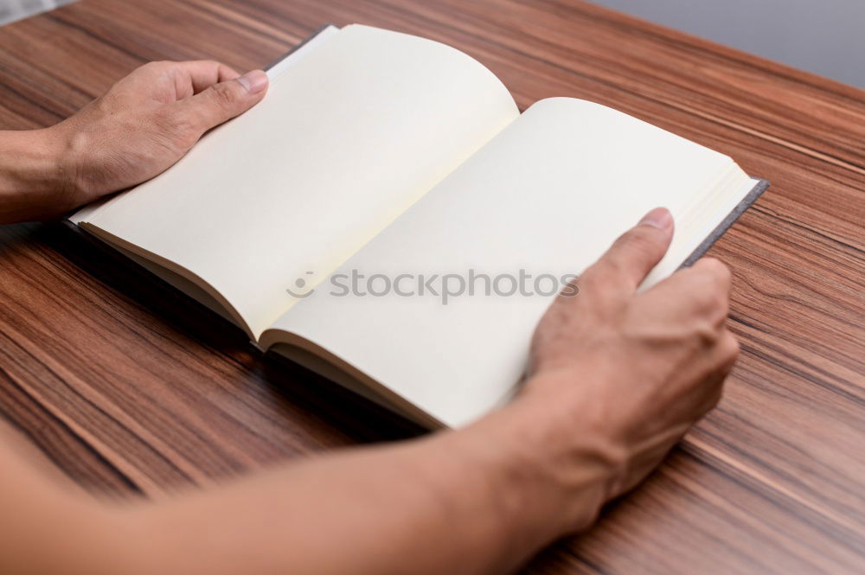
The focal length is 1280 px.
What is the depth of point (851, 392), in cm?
57.1
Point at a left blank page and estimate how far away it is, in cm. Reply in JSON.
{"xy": [314, 167], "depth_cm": 63.4}
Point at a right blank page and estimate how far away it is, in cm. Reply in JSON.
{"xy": [510, 236], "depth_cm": 59.3}
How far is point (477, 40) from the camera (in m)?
0.818
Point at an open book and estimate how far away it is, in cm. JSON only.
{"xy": [407, 217], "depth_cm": 61.5}
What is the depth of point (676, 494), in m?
0.535
